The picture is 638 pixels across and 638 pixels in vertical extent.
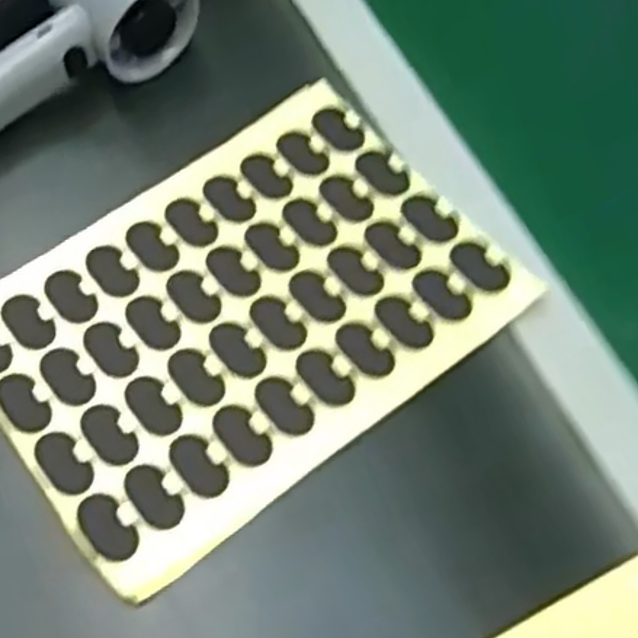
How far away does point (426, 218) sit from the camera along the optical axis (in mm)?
439

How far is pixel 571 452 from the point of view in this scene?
401 millimetres

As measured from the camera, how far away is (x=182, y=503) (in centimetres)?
37.1

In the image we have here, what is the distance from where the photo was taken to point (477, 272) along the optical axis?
428 mm

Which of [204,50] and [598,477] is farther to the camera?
[204,50]

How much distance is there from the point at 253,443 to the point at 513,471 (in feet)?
0.348

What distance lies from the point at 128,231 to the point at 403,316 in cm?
13.0

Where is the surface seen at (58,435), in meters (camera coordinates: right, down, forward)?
(-0.107, 0.048, 0.377)

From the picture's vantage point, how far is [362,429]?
39.4 cm

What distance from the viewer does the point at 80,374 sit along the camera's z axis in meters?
0.392

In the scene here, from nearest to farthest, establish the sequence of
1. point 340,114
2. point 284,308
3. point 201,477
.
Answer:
point 201,477 → point 284,308 → point 340,114

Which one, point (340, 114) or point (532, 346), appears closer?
point (532, 346)

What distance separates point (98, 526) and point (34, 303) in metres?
0.106

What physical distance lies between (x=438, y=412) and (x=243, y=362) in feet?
0.275

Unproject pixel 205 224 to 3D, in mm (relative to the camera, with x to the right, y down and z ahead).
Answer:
(-53, -44, 432)

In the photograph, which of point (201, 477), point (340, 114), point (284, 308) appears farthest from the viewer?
point (340, 114)

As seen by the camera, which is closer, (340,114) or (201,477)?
(201,477)

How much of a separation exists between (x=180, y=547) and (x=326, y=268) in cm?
14.0

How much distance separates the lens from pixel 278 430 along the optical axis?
39.0 cm

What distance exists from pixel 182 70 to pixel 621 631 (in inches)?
12.80

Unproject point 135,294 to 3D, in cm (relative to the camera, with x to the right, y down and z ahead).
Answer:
(-8.2, -1.1, 41.2)

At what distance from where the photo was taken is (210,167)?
444 millimetres

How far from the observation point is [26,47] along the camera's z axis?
0.427 metres
